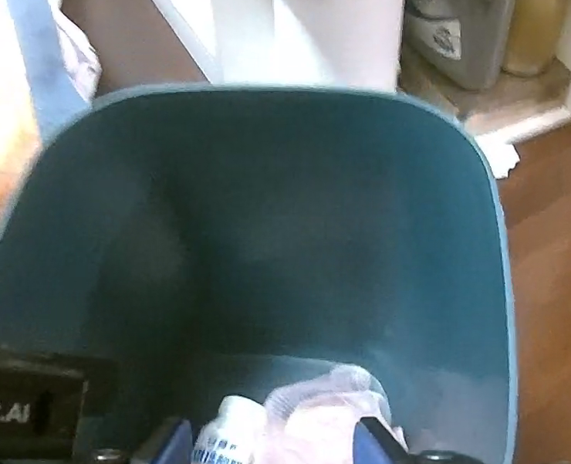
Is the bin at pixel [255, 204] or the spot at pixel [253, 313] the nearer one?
The bin at pixel [255, 204] is closer to the camera.
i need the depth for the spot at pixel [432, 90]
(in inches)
About 34 in.
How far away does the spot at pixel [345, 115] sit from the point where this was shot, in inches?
12 in, roughly.
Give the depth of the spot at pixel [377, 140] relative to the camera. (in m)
0.31 m or so.
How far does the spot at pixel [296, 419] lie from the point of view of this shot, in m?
I'd estimate 0.40 m.
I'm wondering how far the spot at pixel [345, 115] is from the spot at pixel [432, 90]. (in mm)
It comes to 628 mm.
